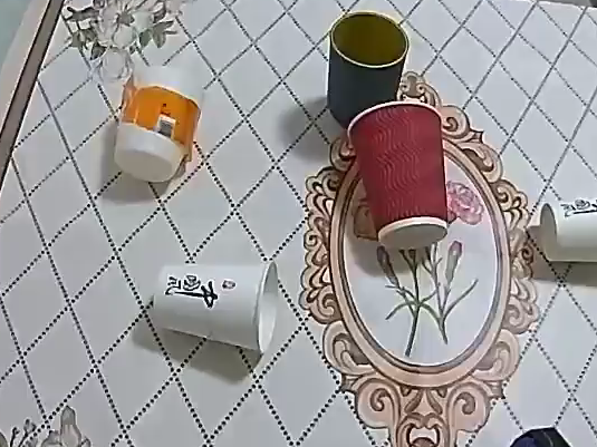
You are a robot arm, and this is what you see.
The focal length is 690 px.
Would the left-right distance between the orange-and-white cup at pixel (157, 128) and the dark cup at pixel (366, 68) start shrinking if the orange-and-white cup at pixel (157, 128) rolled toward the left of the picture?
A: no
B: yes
A
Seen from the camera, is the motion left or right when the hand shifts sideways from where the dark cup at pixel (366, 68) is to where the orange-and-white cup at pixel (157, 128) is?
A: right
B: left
B
